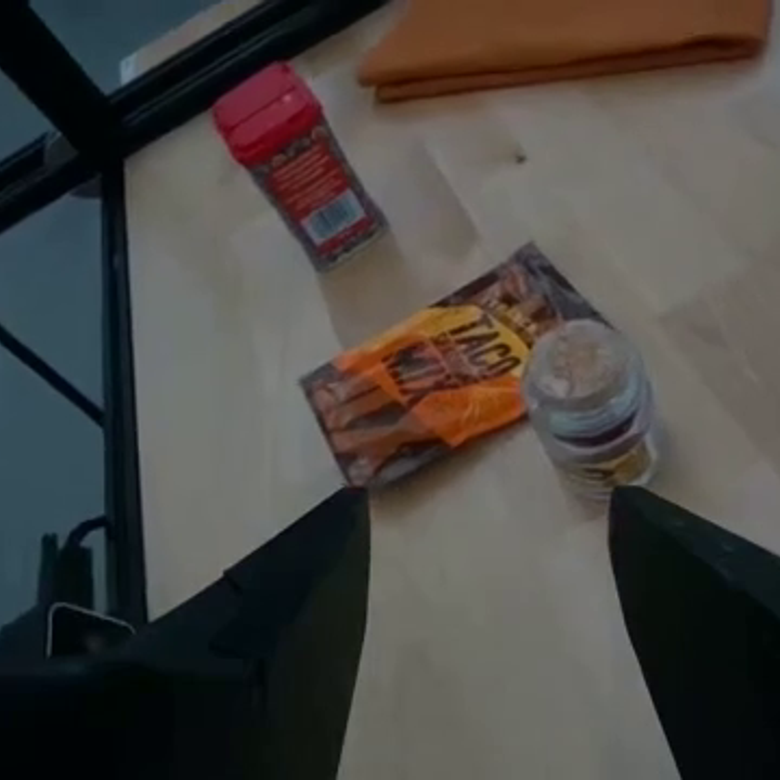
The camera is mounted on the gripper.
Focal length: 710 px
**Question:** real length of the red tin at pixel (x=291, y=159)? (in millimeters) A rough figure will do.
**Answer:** Roughly 95 mm

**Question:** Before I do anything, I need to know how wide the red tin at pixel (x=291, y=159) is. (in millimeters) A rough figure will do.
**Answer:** Roughly 44 mm

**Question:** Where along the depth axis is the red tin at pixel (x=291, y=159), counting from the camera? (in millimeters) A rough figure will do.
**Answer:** Roughly 329 mm

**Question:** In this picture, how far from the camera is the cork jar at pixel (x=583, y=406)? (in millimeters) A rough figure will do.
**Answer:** Roughly 212 mm

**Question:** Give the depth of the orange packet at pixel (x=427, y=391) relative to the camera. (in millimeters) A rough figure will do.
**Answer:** Roughly 288 mm

